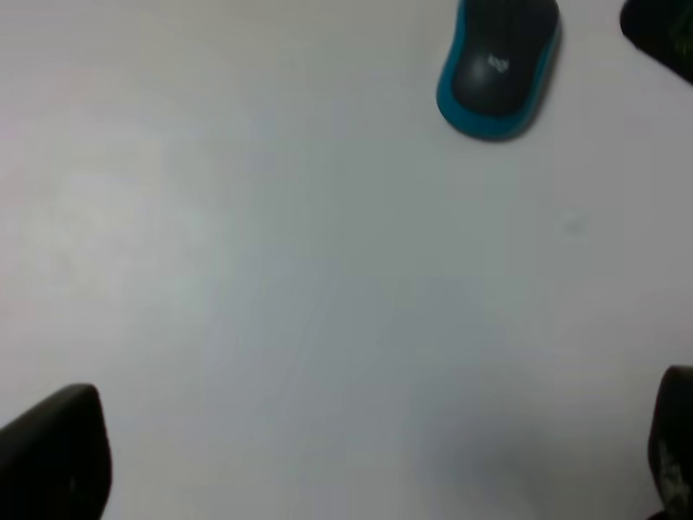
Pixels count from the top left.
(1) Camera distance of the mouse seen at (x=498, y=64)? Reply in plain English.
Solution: Estimated at 35.0 centimetres.
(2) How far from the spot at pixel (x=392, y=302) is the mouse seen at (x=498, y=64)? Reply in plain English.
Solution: Roughly 14.2 centimetres in a straight line.
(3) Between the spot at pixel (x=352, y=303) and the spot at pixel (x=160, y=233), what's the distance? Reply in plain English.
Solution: Estimated: 11.9 centimetres.
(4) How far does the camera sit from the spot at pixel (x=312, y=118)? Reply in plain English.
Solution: 39.0 centimetres or so.
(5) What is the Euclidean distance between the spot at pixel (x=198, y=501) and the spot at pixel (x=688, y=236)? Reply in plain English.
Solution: Roughly 31.7 centimetres.
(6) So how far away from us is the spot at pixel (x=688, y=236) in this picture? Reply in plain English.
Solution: Around 38.4 centimetres.
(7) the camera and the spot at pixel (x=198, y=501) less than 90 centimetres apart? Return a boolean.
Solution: True
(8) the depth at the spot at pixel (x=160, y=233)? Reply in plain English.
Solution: Roughly 38.5 centimetres from the viewpoint.
